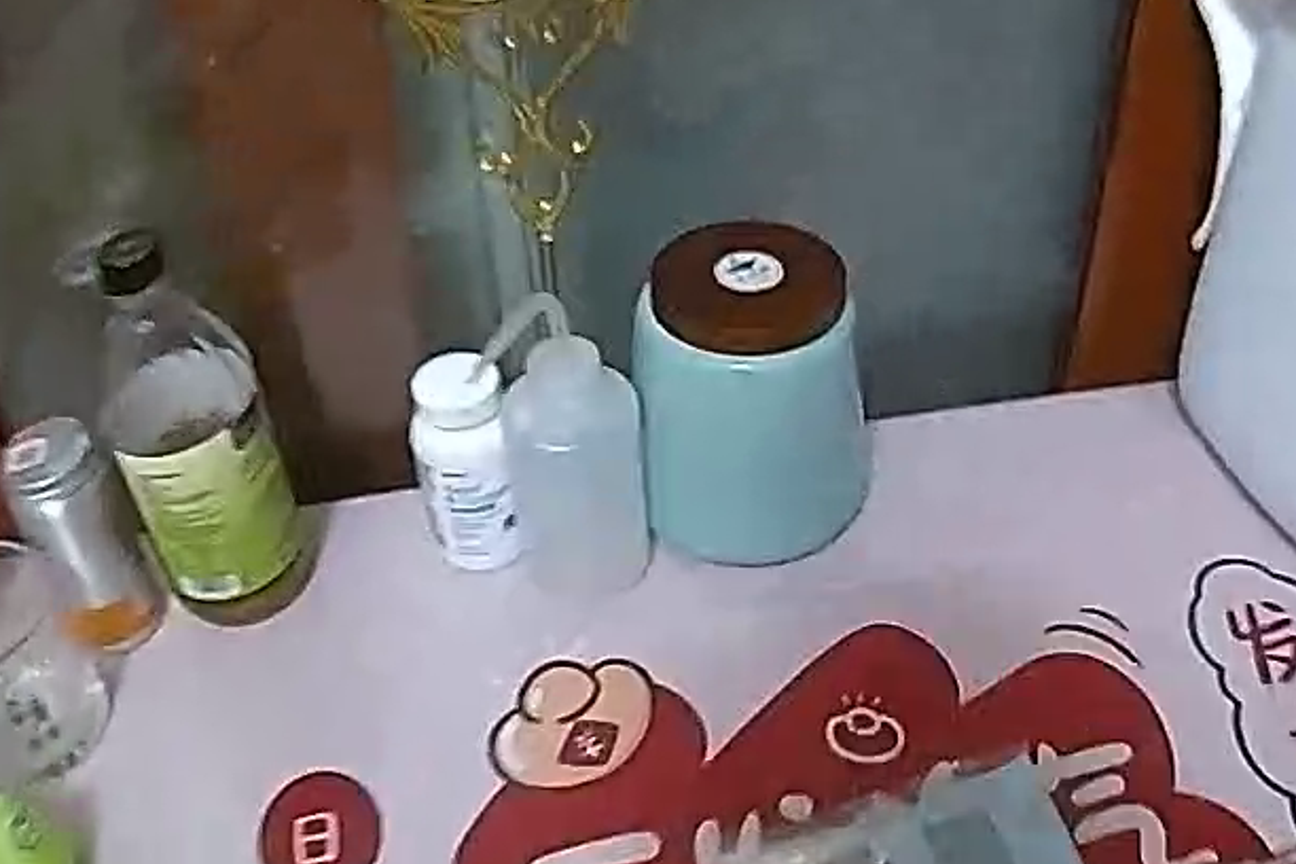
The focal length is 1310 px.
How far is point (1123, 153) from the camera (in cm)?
64.9
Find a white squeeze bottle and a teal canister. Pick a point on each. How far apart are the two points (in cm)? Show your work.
White squeeze bottle: at (568, 418), depth ≈ 53.8 cm
Teal canister: at (744, 322), depth ≈ 54.7 cm
Gap in the image plane ≈ 8.4 cm
Depth gap = 54.7 − 53.8 = 0.9 cm
Distance = √(gap in the image plane² + depth gap²) = √(8.4² + 0.9²) = 8.4 cm
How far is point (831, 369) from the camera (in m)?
0.56
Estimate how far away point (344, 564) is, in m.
0.61
